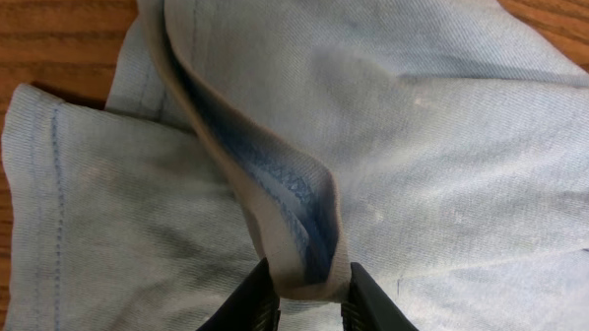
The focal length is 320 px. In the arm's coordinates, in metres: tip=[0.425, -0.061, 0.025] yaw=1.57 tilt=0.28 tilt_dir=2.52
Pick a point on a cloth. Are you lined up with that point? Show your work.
Cloth: at (396, 91)
Where the gripper would land: (307, 264)
Gap right in the picture ≈ 0.035 m
Gap up in the picture ≈ 0.053 m
Picture right, in the arm's axes = (cos(yaw), sin(yaw)) = (cos(1.57), sin(1.57)) = (0.001, 1.000)
Picture up, in the arm's axes = (-sin(yaw), cos(yaw)) = (-1.000, 0.001)
Move = gap right × picture right + gap up × picture up = 0.035 × (0.001, 1.000) + 0.053 × (-1.000, 0.001) = (-0.053, 0.035) m
Goal = tip + move = (0.425, -0.061) + (-0.053, 0.035) = (0.372, -0.026) m
Length of the move = √((-0.053)² + 0.035²) = 0.064 m
Lined up (within 0.02 m)? 0.064 ≥ 0.02, so no
